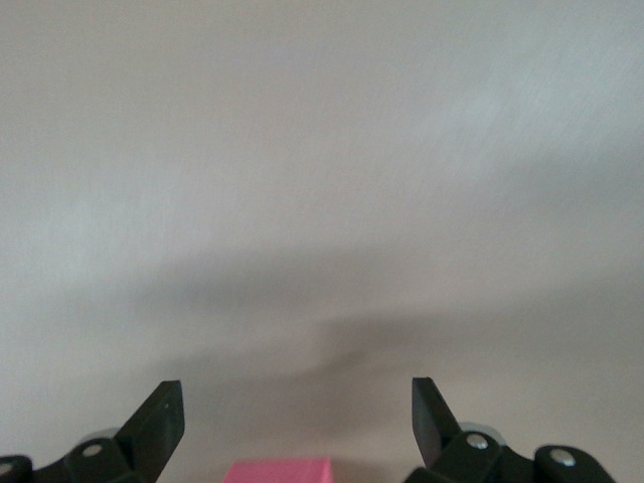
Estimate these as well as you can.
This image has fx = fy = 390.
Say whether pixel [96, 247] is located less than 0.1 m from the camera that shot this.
no
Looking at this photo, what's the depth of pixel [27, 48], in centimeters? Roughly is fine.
22 cm
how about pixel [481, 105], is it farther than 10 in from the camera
no
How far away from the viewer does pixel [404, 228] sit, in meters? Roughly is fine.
0.20 m
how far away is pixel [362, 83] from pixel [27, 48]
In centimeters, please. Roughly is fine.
20 cm
